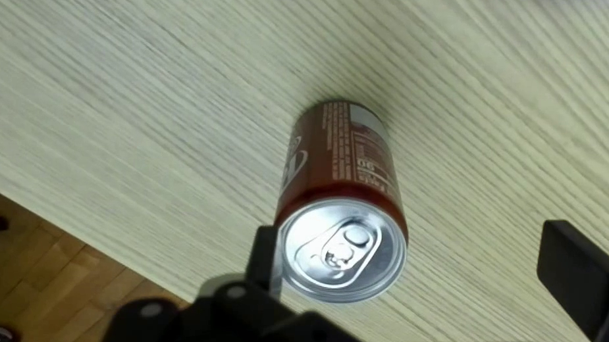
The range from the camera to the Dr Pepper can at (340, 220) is 0.19 m.
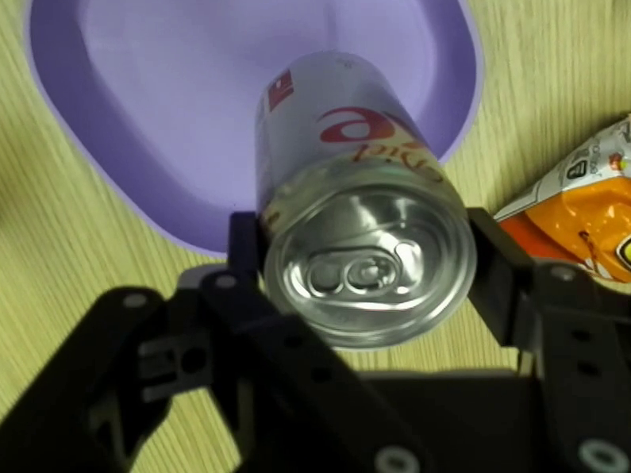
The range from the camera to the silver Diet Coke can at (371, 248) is 0.14 m.
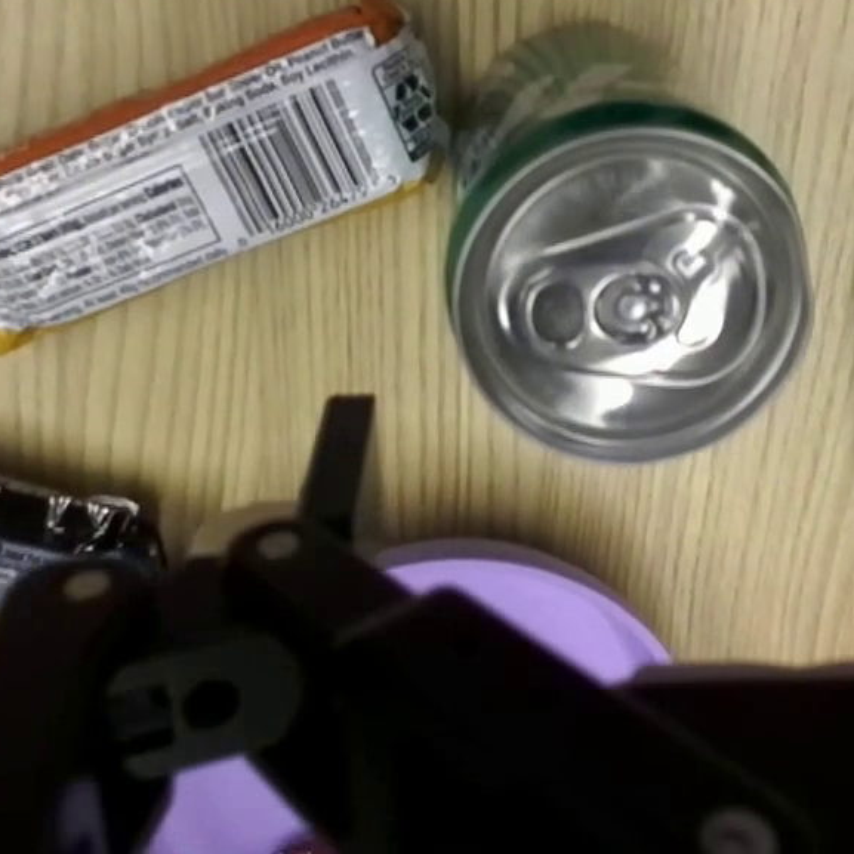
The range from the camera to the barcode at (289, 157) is 0.23 m.
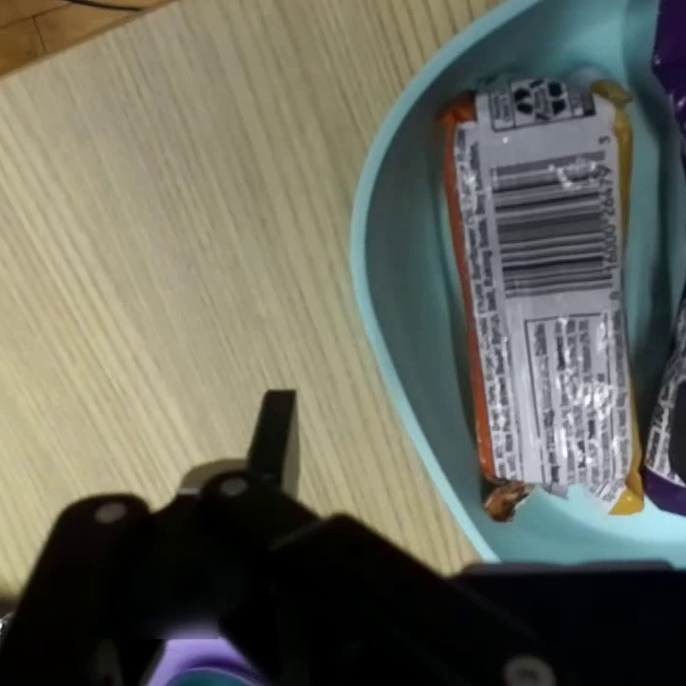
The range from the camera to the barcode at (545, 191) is 0.16 m.
